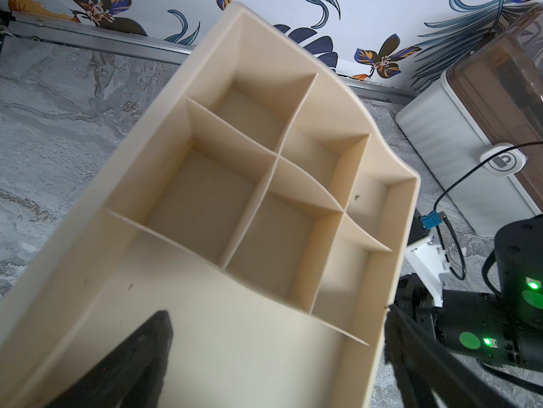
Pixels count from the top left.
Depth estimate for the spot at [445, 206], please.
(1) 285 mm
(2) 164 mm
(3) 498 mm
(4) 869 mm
(3) 498 mm

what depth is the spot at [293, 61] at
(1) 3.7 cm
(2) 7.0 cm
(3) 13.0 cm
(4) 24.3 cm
(3) 13.0 cm

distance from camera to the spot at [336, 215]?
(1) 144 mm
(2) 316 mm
(1) 144 mm

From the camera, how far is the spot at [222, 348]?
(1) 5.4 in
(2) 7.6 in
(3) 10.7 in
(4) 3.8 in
(1) 5.4 in

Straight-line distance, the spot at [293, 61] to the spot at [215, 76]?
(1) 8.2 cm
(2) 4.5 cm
(2) 4.5 cm

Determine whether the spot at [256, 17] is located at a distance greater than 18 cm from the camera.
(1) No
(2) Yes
(1) No

